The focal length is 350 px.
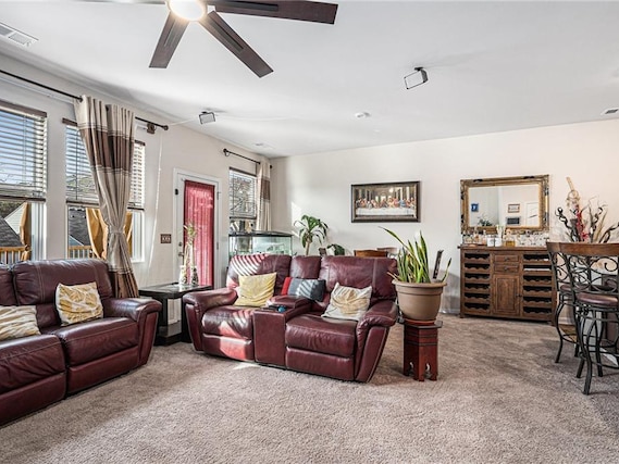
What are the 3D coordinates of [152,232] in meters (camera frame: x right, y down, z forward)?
(-1.97, 0.00, 4.36)

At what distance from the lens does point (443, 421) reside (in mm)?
2171

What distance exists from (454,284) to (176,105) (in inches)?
184

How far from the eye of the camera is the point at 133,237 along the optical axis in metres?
4.23

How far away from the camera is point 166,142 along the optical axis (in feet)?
15.1

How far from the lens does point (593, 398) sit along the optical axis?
2.45 metres

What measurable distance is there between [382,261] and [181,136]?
329cm

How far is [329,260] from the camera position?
3.65m

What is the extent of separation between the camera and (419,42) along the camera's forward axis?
2.74 metres

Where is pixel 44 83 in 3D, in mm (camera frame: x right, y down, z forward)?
(-2461, -1383, 3225)

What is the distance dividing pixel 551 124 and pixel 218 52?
453cm

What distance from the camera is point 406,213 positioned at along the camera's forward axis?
571 cm

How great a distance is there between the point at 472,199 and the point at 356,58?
3.29 metres

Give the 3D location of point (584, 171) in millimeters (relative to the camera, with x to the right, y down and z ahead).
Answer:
(3782, -837, 4715)

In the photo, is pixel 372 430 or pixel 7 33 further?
pixel 7 33

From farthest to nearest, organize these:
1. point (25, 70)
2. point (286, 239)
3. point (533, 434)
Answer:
point (286, 239) > point (25, 70) > point (533, 434)

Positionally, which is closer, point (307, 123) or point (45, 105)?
point (45, 105)

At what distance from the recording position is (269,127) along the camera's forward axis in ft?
16.2

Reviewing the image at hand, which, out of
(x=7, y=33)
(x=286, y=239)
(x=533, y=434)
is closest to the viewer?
(x=533, y=434)

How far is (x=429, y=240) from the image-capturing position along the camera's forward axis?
5570 mm

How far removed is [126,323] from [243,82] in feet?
8.15

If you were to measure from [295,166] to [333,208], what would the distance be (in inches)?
44.8

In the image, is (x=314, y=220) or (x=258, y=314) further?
(x=314, y=220)
